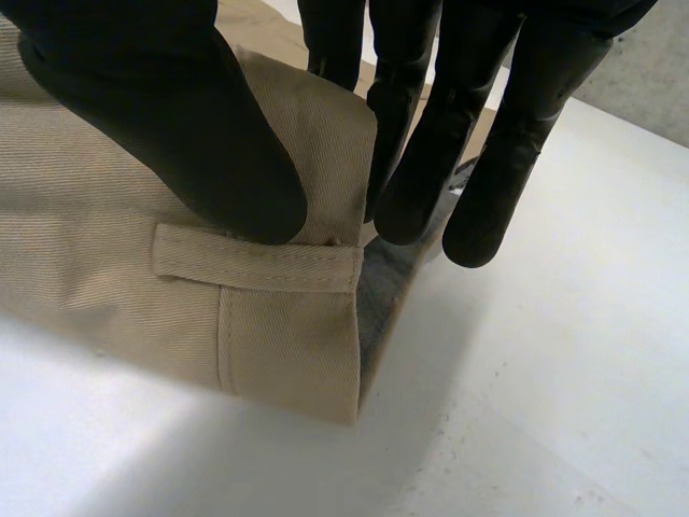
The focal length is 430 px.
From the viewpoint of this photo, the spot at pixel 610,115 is 543 mm away.
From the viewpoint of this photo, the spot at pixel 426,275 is 205 mm away.
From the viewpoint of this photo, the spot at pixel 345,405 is 128 mm away.
